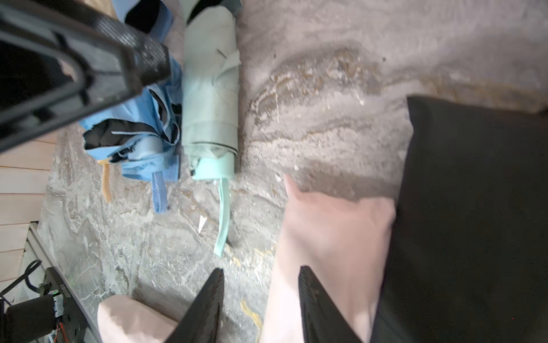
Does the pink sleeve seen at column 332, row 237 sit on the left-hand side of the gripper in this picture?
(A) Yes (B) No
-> B
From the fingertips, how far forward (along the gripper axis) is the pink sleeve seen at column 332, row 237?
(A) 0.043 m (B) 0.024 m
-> B
